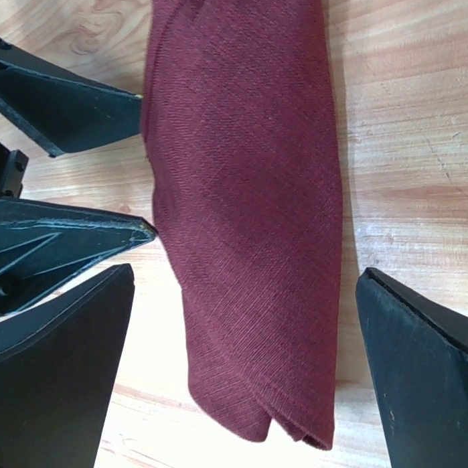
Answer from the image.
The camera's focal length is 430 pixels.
[request] How far are the fingers' ends from the maroon napkin @ (239,120) in millimeters? Format: JSON
[reply] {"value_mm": 62}
